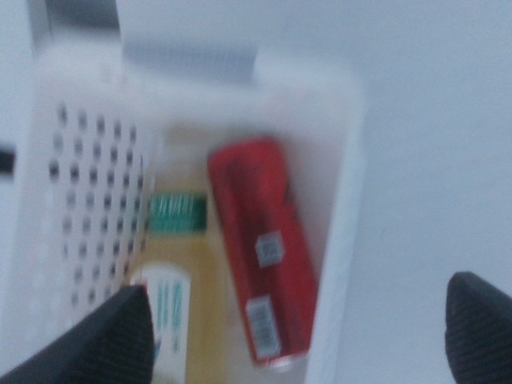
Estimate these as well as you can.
the yellowish tea bottle offset left or right - 3.1 inches to the left
end effector tip to the red soda can distance - 8.2 inches
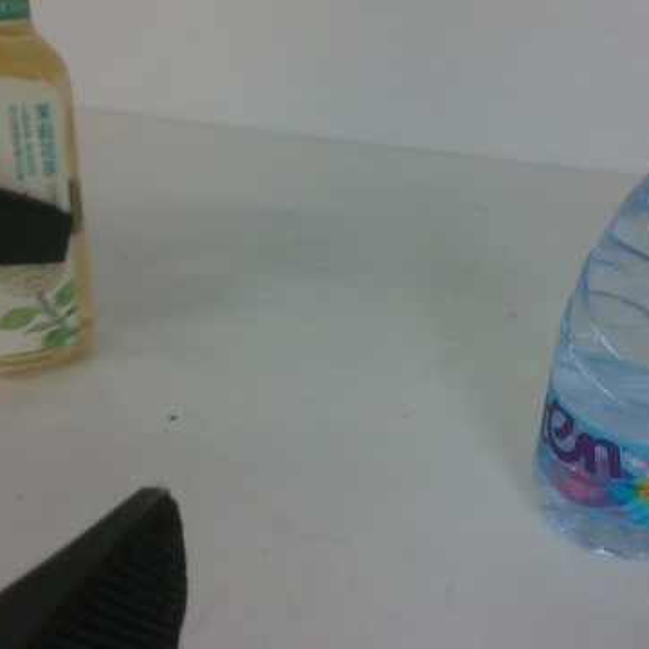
the tea bottle offset left or right - 5.8 inches to the left
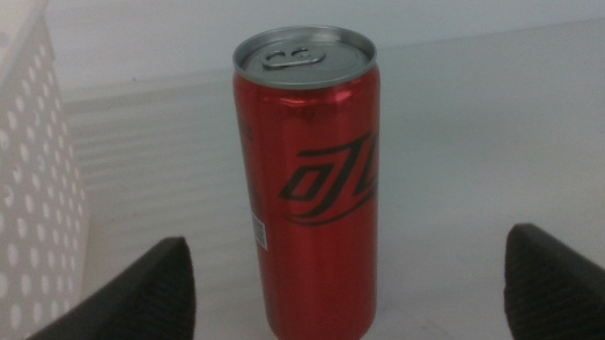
the red can offset left or right - 0.5 inches to the left
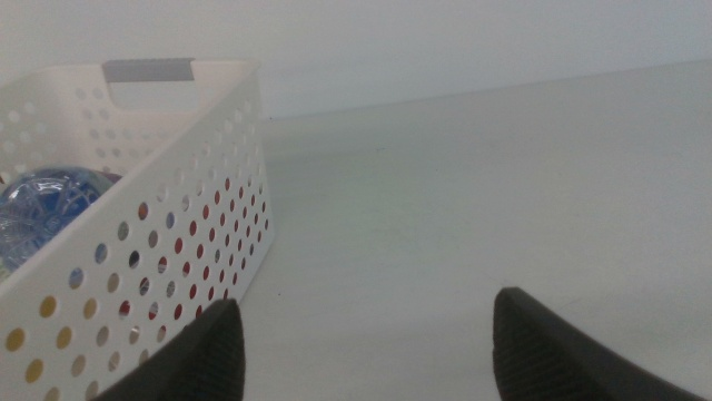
the bottles at (50, 212) offset left or right - 7.0 inches to the left
